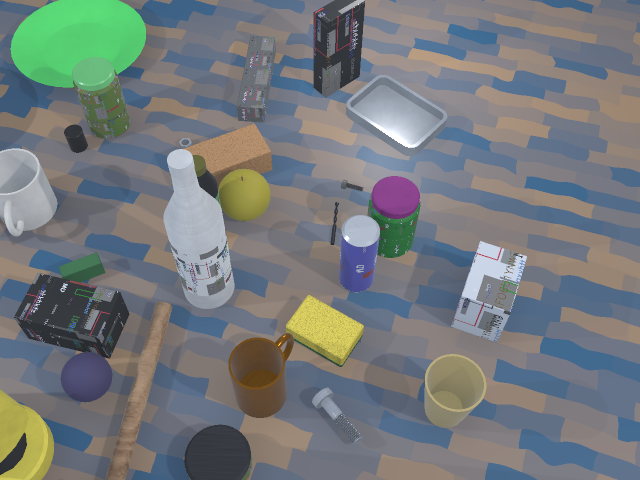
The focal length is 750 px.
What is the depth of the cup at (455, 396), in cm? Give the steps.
True size ≈ 9.4 cm
Edge pixels: (455, 354), (455, 425)
Size in the image = 425 − 354 = 71 px
Distance from the camera = focal length × true size / size in the image = 750 × 9.4 / 71 = 99.3 cm
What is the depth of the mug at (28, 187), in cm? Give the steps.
True size ≈ 12.1 cm
Edge pixels: (28, 151), (28, 229)
Size in the image = 229 − 151 = 78 px
Distance from the camera = focal length × true size / size in the image = 750 × 12.1 / 78 = 116.3 cm
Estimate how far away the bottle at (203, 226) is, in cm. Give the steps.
True size ≈ 7.2 cm
Edge pixels: (167, 234), (223, 223)
Size in the image = √((223 − 167)² + (234 − 223)²) = 57 px
Distance from the camera = focal length × true size / size in the image = 750 × 7.2 / 57 = 94.7 cm
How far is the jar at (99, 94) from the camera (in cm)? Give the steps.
True size ≈ 13.7 cm
Edge pixels: (88, 58), (114, 137)
Size in the image = √((114 − 88)² + (137 − 58)²) = 83 px
Distance from the camera = focal length × true size / size in the image = 750 × 13.7 / 83 = 123.8 cm
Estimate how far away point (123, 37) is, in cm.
141.4
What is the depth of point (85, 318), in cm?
102.1
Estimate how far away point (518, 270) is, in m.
1.04
